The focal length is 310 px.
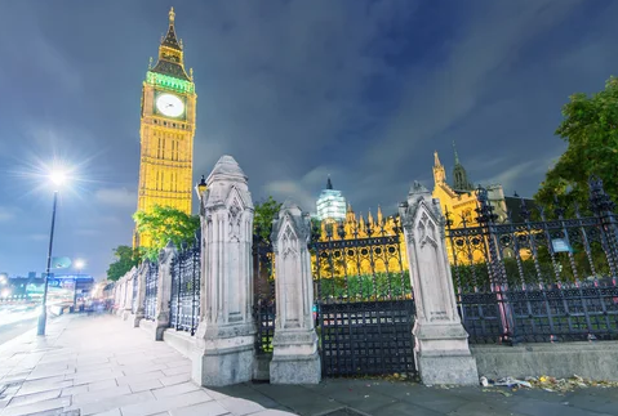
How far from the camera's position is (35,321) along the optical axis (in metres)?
29.9

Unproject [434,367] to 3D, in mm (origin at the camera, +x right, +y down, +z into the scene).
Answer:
(2285, 2962, 5701)

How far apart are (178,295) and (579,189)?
1844cm

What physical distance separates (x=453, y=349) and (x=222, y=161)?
6266mm

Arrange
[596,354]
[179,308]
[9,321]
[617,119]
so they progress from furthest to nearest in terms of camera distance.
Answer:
[9,321], [617,119], [179,308], [596,354]

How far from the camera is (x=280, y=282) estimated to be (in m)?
6.59

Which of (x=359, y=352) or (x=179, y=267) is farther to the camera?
(x=179, y=267)

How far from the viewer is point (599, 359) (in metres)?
5.61

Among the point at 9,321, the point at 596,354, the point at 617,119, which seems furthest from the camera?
the point at 9,321

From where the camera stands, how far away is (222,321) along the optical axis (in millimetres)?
6278

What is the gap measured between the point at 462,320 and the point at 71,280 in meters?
86.1

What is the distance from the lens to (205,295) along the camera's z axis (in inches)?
257

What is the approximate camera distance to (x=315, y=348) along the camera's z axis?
20.3 feet

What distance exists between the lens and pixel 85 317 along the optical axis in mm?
30510

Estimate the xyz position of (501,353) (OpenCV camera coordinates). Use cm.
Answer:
(359, 275, 583)

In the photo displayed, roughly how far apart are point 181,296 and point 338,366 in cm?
632

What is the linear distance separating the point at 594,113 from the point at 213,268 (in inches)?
705

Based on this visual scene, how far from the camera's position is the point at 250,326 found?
6546 millimetres

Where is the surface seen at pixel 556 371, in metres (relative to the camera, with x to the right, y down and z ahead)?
(4.49, 3.00, 5.66)

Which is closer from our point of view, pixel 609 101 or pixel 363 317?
pixel 363 317

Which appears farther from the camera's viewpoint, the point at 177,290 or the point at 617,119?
the point at 617,119

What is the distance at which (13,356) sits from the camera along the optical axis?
33.4ft

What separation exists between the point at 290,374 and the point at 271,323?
4.09ft
